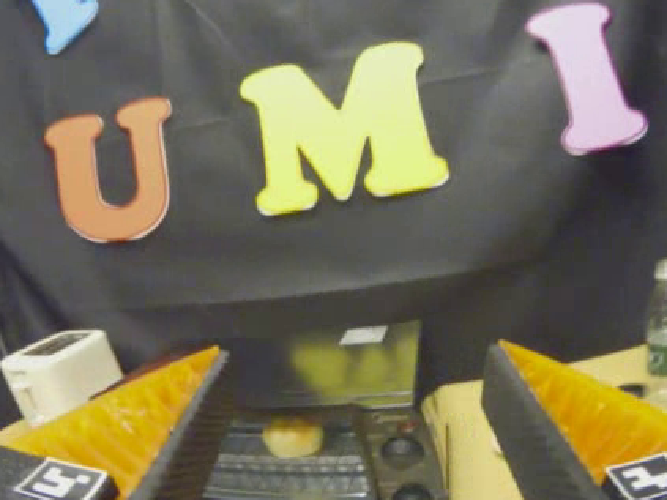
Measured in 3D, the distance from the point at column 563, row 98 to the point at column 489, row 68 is 0.15 m.
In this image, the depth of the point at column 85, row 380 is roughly 0.79 m.
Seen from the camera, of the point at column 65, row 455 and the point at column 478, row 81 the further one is the point at column 478, row 81.
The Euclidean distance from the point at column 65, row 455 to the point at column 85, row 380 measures 0.82 m.
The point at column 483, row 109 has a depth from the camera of 0.82 m.
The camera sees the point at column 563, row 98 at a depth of 0.78 m.
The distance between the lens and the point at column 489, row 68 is 0.81 m.
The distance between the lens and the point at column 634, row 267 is 0.80 m.
